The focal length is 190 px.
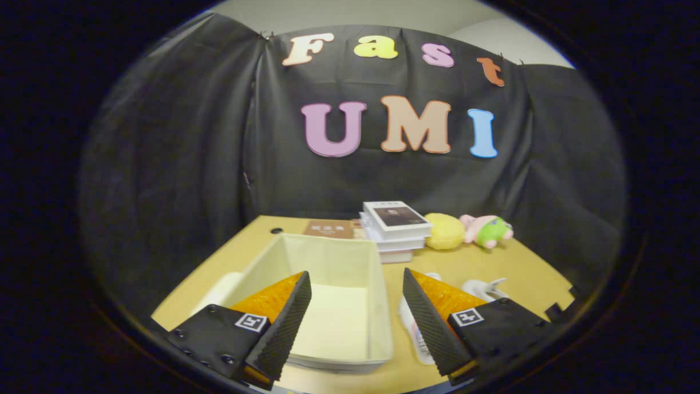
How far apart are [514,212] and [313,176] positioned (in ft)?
4.011

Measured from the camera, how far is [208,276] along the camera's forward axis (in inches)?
13.78

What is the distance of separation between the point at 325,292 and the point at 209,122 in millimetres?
952

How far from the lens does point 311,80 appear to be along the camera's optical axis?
2.669 feet

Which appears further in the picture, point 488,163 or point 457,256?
point 488,163

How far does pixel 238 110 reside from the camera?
30.41 inches

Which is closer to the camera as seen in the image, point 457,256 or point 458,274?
point 458,274

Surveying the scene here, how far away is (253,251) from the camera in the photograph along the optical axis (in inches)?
20.11

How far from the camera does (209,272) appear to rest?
0.366 metres

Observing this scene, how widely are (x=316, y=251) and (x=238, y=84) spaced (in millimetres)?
1081

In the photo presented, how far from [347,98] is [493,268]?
3.359 feet

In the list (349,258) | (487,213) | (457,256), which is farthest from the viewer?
(487,213)

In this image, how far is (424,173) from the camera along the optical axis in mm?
882

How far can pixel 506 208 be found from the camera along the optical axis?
82.9cm

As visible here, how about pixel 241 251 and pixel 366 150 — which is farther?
pixel 366 150

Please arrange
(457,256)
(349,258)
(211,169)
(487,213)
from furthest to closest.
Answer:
1. (487,213)
2. (211,169)
3. (457,256)
4. (349,258)

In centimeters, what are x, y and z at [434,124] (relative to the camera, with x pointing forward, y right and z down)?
(81.8, 42.4, -42.4)

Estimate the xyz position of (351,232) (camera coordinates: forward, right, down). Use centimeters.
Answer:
(59.2, 0.5, 13.1)

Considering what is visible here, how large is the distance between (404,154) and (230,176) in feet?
2.932

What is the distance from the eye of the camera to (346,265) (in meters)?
0.352

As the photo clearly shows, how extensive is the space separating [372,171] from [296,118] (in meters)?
0.506

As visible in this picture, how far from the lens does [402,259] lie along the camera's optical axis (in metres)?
0.468

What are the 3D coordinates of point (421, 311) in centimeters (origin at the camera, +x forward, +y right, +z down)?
(8.8, 4.3, 8.0)
